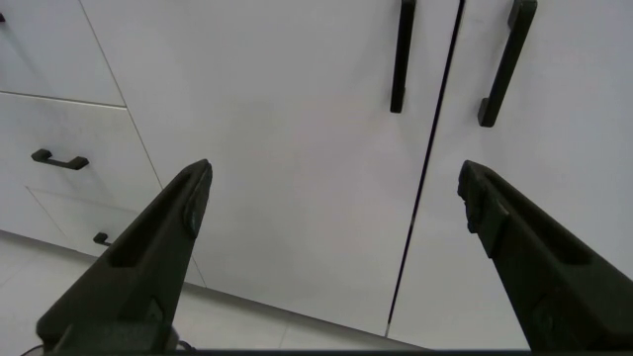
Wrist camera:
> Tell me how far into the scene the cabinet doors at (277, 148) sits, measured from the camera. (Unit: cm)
Approximately 40.1cm.
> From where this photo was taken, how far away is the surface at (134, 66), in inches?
Approximately 15.2in.
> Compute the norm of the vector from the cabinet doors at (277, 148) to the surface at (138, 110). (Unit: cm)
Approximately 20.1cm.
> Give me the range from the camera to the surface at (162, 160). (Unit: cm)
Approximately 48.3cm.
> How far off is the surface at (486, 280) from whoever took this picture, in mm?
Approximately 445mm.
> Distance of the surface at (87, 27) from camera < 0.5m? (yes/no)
Yes.
